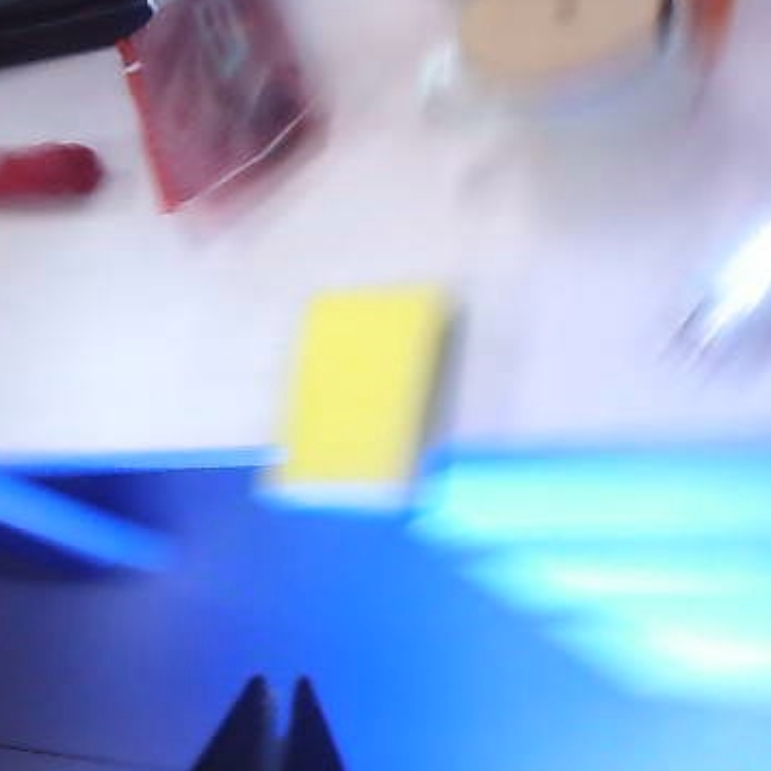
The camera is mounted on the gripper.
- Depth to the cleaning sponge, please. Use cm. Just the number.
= 43.8
